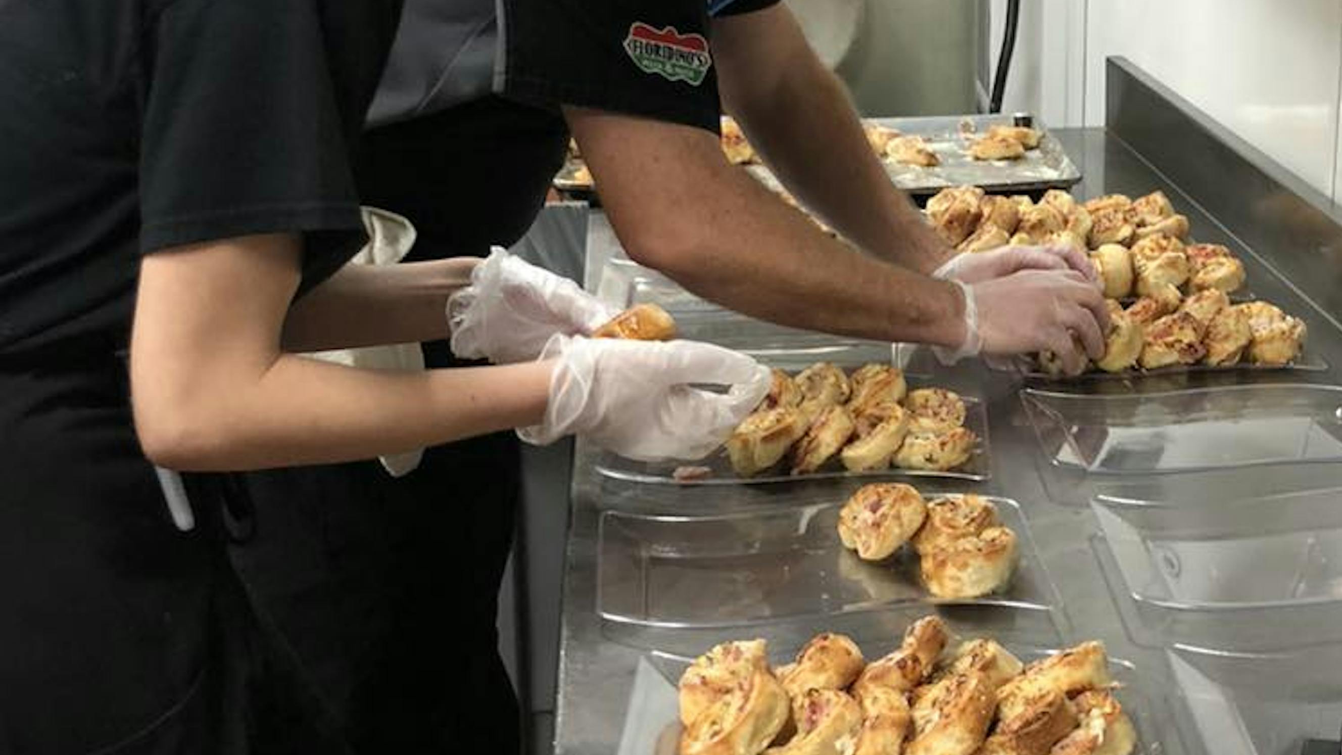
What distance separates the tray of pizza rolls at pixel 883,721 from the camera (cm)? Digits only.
158
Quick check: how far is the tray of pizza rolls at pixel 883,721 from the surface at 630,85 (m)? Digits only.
0.67
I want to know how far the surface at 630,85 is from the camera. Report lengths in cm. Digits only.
204
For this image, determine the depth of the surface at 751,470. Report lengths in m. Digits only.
2.02
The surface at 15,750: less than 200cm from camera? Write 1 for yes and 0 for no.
1
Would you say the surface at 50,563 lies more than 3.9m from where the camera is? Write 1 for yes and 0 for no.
0
